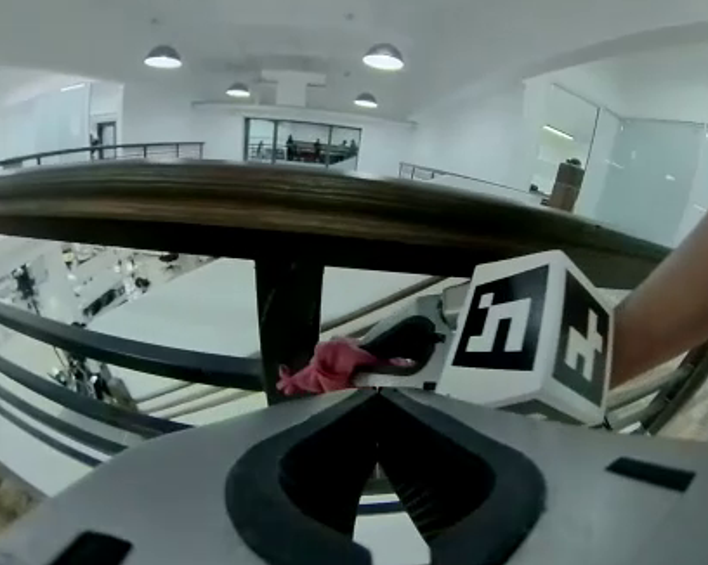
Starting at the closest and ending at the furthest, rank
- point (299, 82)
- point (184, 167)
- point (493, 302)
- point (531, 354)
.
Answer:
point (531, 354) < point (493, 302) < point (184, 167) < point (299, 82)

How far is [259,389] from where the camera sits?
0.316 meters

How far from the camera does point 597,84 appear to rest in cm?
188.5

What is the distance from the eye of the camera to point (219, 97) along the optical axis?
5.976 m

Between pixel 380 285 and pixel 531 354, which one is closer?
pixel 531 354

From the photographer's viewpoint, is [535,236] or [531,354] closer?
[531,354]

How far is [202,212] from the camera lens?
7.68 inches

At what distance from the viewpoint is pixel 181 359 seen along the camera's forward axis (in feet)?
1.008

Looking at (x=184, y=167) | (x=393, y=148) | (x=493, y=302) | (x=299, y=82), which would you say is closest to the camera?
(x=493, y=302)

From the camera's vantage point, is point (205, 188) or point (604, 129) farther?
point (604, 129)

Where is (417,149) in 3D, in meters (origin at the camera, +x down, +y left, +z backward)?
(-3.461, -1.617, -6.213)

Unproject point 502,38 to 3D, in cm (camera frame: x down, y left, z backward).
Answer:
(-271.8, -161.2, -195.7)

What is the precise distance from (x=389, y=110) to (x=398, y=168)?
1.768m

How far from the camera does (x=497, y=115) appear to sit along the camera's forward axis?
278.6cm

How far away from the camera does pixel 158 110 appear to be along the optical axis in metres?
4.655

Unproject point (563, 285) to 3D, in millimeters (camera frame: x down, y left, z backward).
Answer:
(3, -96, -101)

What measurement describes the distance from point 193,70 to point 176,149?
7.003 ft

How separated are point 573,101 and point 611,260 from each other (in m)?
3.900

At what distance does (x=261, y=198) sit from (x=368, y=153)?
26.625ft

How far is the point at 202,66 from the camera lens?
5007 mm

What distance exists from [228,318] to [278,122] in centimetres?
716.5

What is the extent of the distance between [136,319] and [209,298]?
0.916m

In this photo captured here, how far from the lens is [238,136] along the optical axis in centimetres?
691.0
